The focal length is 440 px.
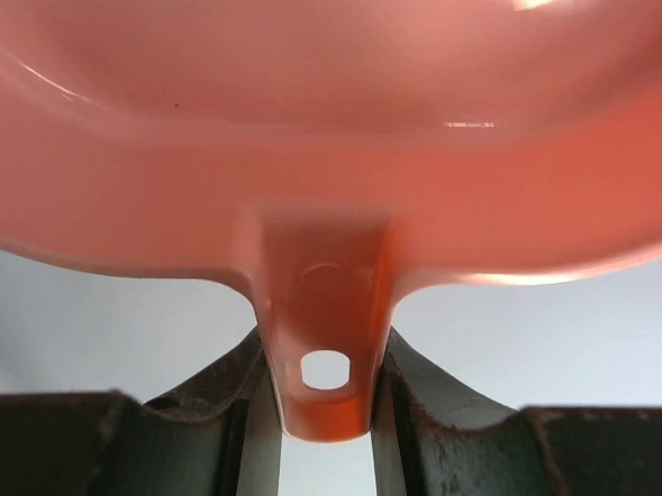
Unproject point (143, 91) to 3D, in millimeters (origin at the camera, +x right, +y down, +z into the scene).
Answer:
(-39, -33, 93)

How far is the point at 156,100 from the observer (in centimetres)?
9.4

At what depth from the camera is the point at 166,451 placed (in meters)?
0.034

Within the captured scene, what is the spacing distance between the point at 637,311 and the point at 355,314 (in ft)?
1.141

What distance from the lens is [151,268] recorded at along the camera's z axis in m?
0.072

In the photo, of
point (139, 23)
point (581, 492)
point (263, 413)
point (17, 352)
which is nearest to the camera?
point (581, 492)

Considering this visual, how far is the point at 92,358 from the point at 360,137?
41.4 centimetres

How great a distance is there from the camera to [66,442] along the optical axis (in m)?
0.031

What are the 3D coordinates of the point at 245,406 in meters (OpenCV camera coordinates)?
(-0.014, 0.026, 0.072)

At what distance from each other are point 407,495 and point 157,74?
0.295ft

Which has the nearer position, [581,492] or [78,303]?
[581,492]

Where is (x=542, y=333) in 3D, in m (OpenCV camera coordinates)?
(0.174, 0.071, 0.359)

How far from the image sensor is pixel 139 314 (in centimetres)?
37.9

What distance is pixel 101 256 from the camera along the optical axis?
0.236ft

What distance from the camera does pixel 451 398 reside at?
78mm

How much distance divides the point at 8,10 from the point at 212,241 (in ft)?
0.209

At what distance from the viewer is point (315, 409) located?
11.0 cm

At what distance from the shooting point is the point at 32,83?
90 mm

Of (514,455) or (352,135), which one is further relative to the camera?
(352,135)

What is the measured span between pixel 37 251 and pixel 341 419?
0.077 meters

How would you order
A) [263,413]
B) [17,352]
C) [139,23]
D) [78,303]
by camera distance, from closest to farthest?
[263,413]
[139,23]
[78,303]
[17,352]

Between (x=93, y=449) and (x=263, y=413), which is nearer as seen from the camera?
(x=93, y=449)
